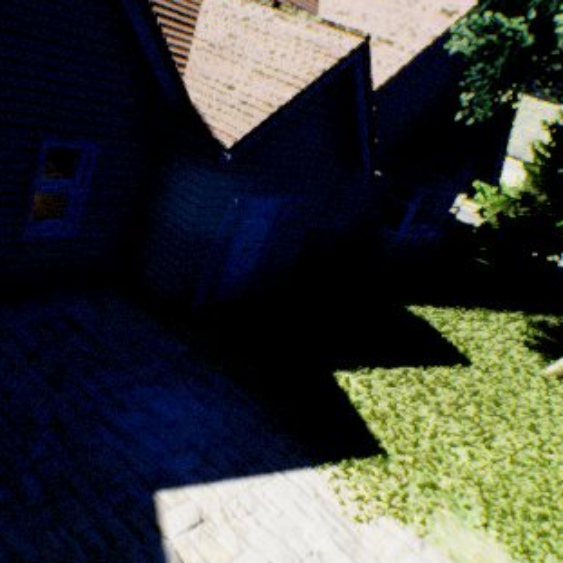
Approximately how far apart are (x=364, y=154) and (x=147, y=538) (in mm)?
8983

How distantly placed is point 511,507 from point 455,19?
11.6 m

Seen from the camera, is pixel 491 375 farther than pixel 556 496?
Yes

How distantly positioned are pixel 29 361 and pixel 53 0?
15.4 feet

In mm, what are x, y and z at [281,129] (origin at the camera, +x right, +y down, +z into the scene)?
(-78, -2682, 10496)

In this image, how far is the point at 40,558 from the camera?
4.98 meters

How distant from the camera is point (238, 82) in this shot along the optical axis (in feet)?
31.3

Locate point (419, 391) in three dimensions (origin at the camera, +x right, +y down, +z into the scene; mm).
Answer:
(2488, 2100, 11406)

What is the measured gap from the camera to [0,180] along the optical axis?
7697 millimetres

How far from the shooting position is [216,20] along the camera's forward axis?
35.4 feet

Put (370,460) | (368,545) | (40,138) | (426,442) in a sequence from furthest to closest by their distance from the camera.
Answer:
1. (426,442)
2. (370,460)
3. (40,138)
4. (368,545)

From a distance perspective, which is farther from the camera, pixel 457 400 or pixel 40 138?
pixel 457 400

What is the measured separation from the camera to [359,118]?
11.4 meters

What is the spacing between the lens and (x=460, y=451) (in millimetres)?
10105

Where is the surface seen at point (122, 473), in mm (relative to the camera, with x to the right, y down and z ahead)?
(-1845, 2206, 6367)

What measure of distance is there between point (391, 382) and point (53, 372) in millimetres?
6514

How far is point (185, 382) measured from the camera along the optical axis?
8.54 m

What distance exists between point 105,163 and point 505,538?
315 inches

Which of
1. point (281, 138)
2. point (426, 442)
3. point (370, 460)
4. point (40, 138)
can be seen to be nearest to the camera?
point (40, 138)

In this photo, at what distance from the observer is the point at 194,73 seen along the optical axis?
386 inches

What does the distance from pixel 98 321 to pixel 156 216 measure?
7.40 feet

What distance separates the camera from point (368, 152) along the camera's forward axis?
12480mm

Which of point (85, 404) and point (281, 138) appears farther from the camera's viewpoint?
point (281, 138)
